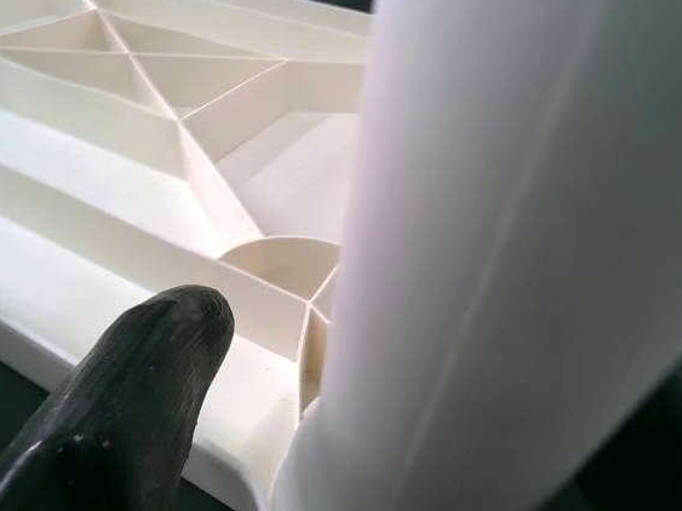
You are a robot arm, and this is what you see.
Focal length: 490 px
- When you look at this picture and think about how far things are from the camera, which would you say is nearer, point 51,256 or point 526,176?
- point 526,176
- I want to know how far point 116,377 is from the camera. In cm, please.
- 6.1 centimetres
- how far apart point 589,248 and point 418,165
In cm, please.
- 1.9 centimetres
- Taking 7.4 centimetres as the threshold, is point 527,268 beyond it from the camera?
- no
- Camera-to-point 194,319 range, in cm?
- 8.1 centimetres
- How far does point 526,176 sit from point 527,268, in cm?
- 0.9 centimetres
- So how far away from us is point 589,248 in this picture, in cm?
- 4.9 centimetres
